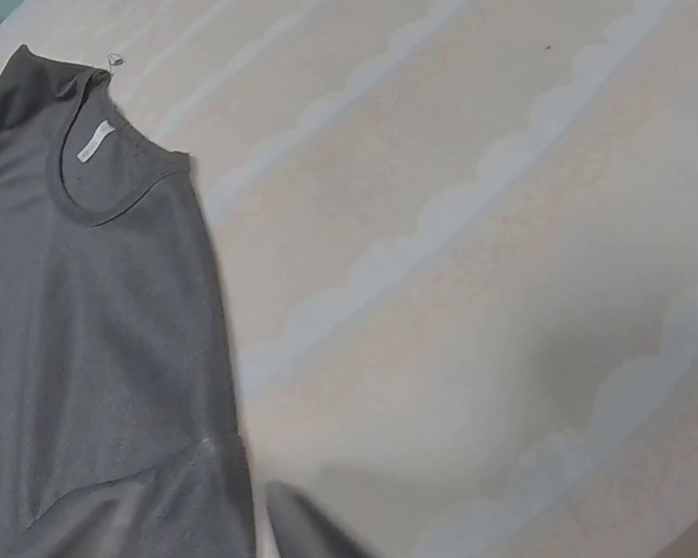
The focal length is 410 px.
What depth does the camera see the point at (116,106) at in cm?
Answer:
24 cm
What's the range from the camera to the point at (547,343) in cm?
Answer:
12 cm
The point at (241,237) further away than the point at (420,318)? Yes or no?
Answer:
yes
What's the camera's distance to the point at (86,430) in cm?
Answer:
13 cm
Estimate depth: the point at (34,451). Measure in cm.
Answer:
13 cm
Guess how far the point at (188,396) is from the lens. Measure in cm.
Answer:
13 cm
